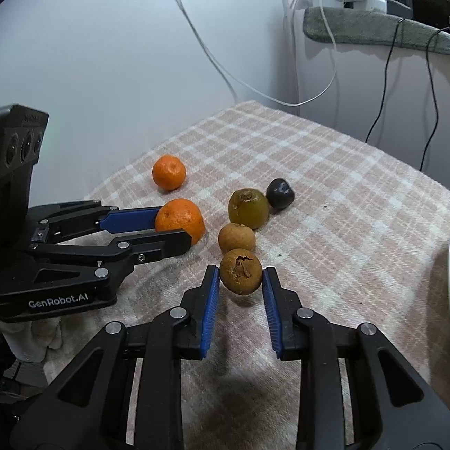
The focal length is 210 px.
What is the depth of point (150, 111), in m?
0.275
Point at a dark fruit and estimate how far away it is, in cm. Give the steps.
Pixel: (280, 194)
Edges: (270, 182), (287, 206)
Size in the image = sqrt((287 - 270)**2 + (206 - 182)**2) = 29 px
Actual size ~ 2.4 cm
Depth = focal length * actual size / size in the image = 210 * 2.4 / 29 = 17.4 cm
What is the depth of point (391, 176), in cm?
17.9
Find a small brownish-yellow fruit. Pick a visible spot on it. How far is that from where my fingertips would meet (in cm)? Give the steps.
Where the fingertips would meet: pixel (240, 277), depth ~ 12.9 cm
Small brownish-yellow fruit: pixel (239, 266), depth ~ 11.7 cm
Ahead = object depth - fingertip depth = 11.7 - 12.9 = -1.2 cm
Right of the fingertips ~ 0.0 cm
Down from the fingertips ~ -1.0 cm
Distance = sqrt(ahead**2 + right**2 + down**2) = sqrt((-1.2)**2 + 0.0**2 + (-1.0)**2) = 1.6 cm
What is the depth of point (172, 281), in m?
0.149
